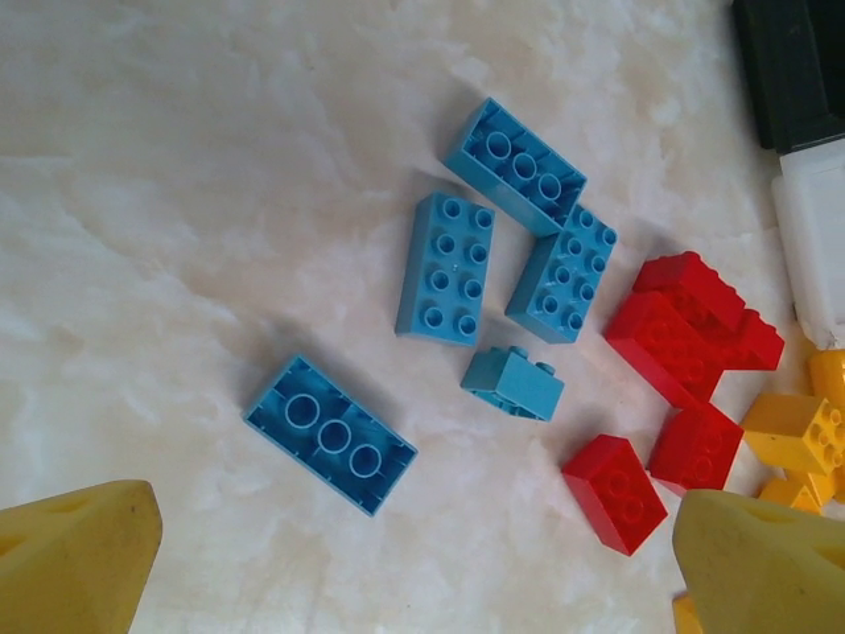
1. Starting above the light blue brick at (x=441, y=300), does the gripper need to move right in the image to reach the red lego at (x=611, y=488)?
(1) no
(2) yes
2
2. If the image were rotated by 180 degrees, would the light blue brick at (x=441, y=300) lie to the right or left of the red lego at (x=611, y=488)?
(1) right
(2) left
1
